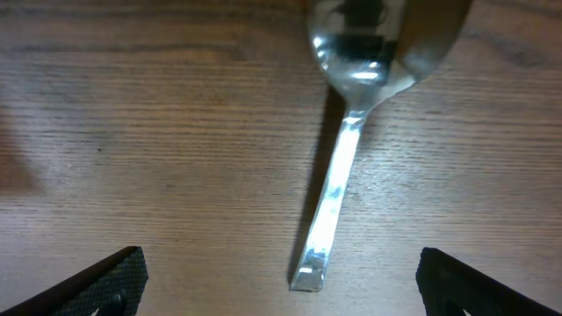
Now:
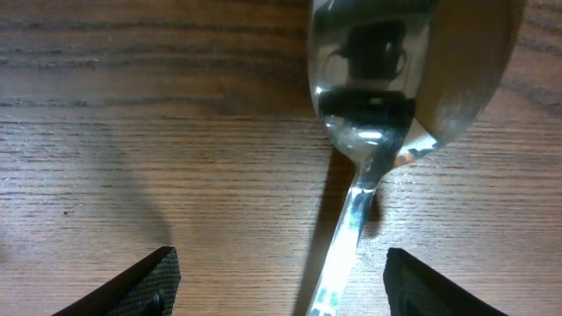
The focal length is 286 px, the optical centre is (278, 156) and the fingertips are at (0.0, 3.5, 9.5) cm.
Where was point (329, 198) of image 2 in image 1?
[325, 139]
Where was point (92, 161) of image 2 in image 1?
[124, 101]
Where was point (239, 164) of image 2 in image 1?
[248, 106]
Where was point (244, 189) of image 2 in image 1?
[252, 129]
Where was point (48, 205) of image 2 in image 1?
[85, 143]
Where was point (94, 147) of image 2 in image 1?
[127, 89]
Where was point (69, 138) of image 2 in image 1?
[106, 80]
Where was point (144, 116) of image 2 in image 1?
[169, 61]
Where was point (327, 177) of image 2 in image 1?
[323, 119]
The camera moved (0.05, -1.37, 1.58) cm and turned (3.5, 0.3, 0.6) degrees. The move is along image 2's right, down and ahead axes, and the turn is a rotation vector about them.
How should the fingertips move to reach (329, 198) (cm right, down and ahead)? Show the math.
Same point in image 1: (325, 139)
Lens distortion: small
Corrected for the turn = (325, 139) rotated by (-3.5, -0.3, -0.6) degrees = (323, 156)
Shift in y = 156 − 198 = -42 px
Pixels from centre = 156 − 156 = 0 px
Depth = (focal length × move down − pixels from centre × move ahead) / shift = (286 × (-1.37) − 0 × 1.58) / (-42) = (-391.82 − 0) / (-42) = -391.82 / (-42) = 9.3 cm
Right of the camera = (x − centre x) × depth / focal length = (329 − 278) × 9.3 / 286 = 1.7 cm
Down from the camera = (y − centre y) × depth / focal length = (198 − 156) × 9.3 / 286 = 1.4 cm
Offset = (right, down, depth) − fingertips = (1.7, 1.4, 9.3) − (0.0, 3.5, 9.5) = (1.7, -2.1, -0.2) cm
Between the fingers? no
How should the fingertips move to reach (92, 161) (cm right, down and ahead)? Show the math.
Same point in image 1: (124, 101)
Lens distortion: small
Corrected for the turn = (124, 101) rotated by (-3.5, -0.3, -0.6) degrees = (123, 120)
Shift in y = 120 − 161 = -41 px
Pixels from centre = 120 − 156 = -36 px
Depth = (focal length × move down − pixels from centre × move ahead) / shift = (286 × (-1.37) − (-36) × 1.58) / (-41) = (-391.82 − (-56.88)) / (-41) = -334.94 / (-41) = 8.2 cm
Right of the camera = (x − centre x) × depth / focal length = (92 − 278) × 8.2 / 286 = -5.3 cm
Down from the camera = (y − centre y) × depth / focal length = (161 − 156) × 8.2 / 286 = 0.1 cm
Offset = (right, down, depth) − fingertips = (-5.3, 0.1, 8.2) − (0.0, 3.5, 9.5) = (-5.3, -3.4, -1.3) cm
Between the fingers? no
